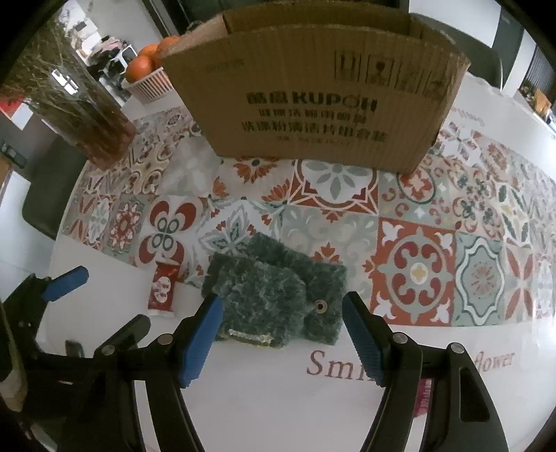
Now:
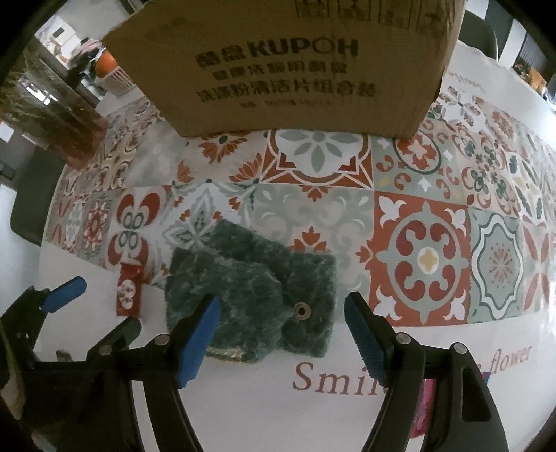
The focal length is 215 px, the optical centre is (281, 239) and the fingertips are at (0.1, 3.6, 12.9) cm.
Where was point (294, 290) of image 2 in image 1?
[315, 290]
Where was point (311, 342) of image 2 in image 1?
[326, 331]
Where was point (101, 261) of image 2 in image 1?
[131, 259]
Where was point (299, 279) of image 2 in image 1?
[319, 282]
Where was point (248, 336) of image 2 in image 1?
[278, 324]
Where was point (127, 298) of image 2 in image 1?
[163, 293]
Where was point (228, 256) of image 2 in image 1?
[263, 261]
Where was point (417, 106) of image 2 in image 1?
[418, 149]
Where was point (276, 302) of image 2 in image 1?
[301, 299]
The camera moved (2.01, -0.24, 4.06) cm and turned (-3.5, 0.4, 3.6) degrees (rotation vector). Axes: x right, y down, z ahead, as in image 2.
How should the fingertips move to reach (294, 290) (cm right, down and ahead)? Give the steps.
In image 1: (315, 290)
Lens distortion: small
With the camera's turn undone = (315, 290) rotated by (3.5, -0.4, -3.6) degrees = (316, 274)
Parallax in x = 316 - 294 = 22 px
Pixels from centre = 316 - 281 = 35 px
Depth = (focal length * move right - pixels from centre * move ahead) / parallax = (215 * 2.01 - 35 * 4.06) / 22 = (432.15 - 142.1) / 22 = 290.05 / 22 = 13.2 cm
Right of the camera = (x - centre x) * depth / focal length = (294 - 281) * 13.2 / 215 = 0.8 cm
Down from the camera = (y - centre y) * depth / focal length = (290 - 239) * 13.2 / 215 = 3.1 cm
From the fingertips = (right, down, depth) - fingertips = (0.8, 3.1, 13.2) - (0.1, 3.6, 12.9) = (0.7, -0.5, 0.3) cm
Would closing now pinch that exact spot? yes
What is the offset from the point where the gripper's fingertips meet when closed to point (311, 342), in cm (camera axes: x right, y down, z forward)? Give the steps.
In image 1: (326, 331)
Lens distortion: small
With the camera's turn undone = (326, 331) rotated by (3.5, -0.4, -3.6) degrees = (329, 313)
Parallax in y = 313 - 342 = -29 px
Pixels from centre = 313 - 239 = 74 px
Depth = (focal length * move down - pixels from centre * move ahead) / parallax = (215 * (-0.24) - 74 * 4.06) / (-29) = (-51.6 - 300.44) / (-29) = -352.04 / (-29) = 12.1 cm
Right of the camera ~ 1.9 cm
Down from the camera ~ 6.3 cm
From the fingertips = (right, down, depth) - fingertips = (1.9, 6.3, 12.1) - (0.1, 3.6, 12.9) = (1.8, 2.7, -0.8) cm
Would closing now pinch that exact spot? no
